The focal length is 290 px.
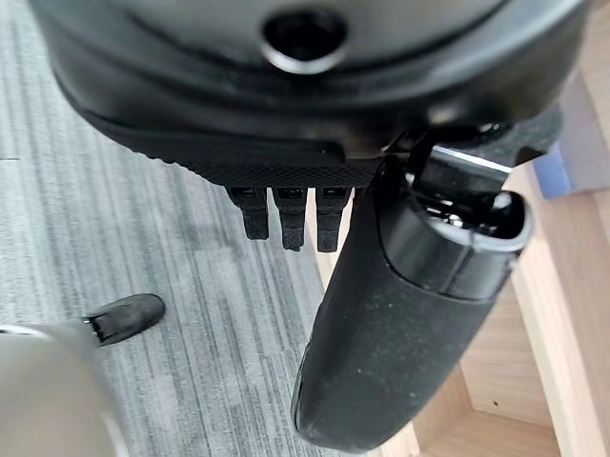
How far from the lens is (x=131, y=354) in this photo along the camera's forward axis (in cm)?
51.2

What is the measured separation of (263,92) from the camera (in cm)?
4.7

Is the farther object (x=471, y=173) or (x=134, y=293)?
(x=134, y=293)

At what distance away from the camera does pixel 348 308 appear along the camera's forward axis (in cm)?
6.3

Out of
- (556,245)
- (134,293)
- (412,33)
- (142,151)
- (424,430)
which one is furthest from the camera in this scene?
(424,430)

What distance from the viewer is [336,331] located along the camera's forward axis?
6.6 cm

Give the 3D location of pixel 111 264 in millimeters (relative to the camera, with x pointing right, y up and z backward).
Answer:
(-373, -42, -520)

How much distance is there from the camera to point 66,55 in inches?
1.73

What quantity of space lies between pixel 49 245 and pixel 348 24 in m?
0.642

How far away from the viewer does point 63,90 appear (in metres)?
0.052

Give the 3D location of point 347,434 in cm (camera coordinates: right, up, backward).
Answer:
(0.8, -5.5, -8.2)

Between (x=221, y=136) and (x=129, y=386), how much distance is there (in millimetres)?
611

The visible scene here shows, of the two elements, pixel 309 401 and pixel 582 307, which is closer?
pixel 309 401

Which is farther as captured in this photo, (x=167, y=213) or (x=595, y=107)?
(x=167, y=213)

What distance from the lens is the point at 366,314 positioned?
6.2 cm

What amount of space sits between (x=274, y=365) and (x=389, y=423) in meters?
0.599

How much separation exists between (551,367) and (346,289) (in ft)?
1.318

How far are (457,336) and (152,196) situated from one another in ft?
2.057

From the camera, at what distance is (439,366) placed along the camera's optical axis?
67mm

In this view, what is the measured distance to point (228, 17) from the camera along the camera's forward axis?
0.040m

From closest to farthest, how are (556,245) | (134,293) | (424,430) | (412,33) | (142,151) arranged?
(412,33), (142,151), (556,245), (134,293), (424,430)

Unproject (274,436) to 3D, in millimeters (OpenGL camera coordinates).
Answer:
(-91, -404, -596)

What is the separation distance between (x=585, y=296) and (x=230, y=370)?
612 mm
